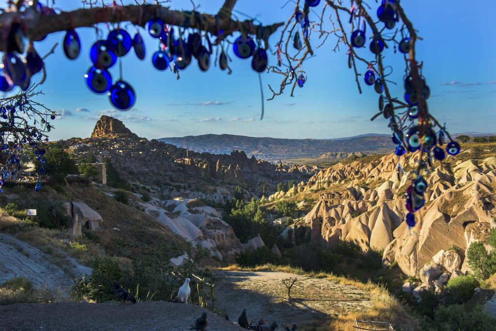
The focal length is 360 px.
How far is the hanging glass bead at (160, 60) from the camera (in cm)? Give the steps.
Edges: (160, 50), (160, 70)
Actual size ≈ 13.2 cm
Apparent size = 70 - 50 = 20 px
Distance = focal length × actual size / apparent size = 360 × 13.2 / 20 = 237.6 cm
